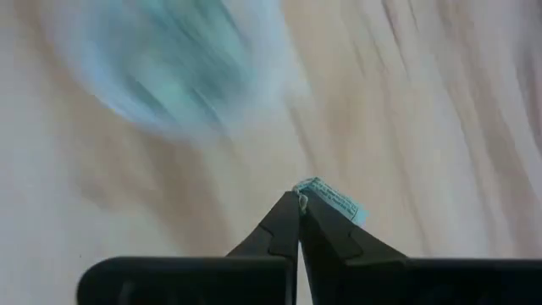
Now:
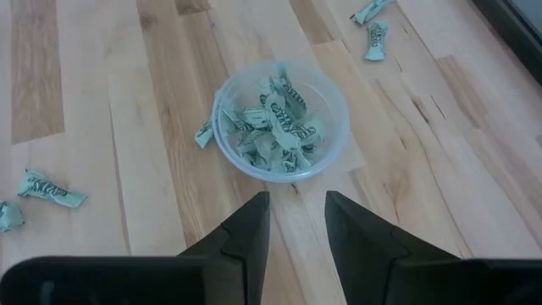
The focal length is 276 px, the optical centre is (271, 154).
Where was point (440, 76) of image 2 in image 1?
out of view
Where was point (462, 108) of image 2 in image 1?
[440, 10]
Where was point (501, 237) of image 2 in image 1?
[442, 170]
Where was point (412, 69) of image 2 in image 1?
out of view
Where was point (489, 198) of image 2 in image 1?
[441, 128]
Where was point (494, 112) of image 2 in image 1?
[477, 16]
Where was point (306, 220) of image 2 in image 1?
[231, 161]
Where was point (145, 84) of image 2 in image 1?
out of view
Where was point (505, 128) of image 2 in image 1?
[483, 39]
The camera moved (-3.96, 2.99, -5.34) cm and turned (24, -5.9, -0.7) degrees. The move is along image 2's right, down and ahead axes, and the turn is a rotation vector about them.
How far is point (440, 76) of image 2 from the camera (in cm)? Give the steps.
In image 1: out of view, so can't triangulate
Estimated depth ≈ 30.0 cm
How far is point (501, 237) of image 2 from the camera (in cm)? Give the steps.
In image 1: (442, 170)
Lens distortion: small
Corrected for the turn = (442, 170) rotated by (-24, 5.9, 0.7) degrees = (510, 306)
Parallax in y = 306 − 237 = 69 px
Pixels from centre = 306 − 154 = 152 px
Depth = (focal length × move down − pixels from centre × move ahead) / parallax = (276 × 2.99 − 152 × (-5.34)) / 69 = (825.24 − (-811.68)) / 69 = 1636.92 / 69 = 23.7 cm
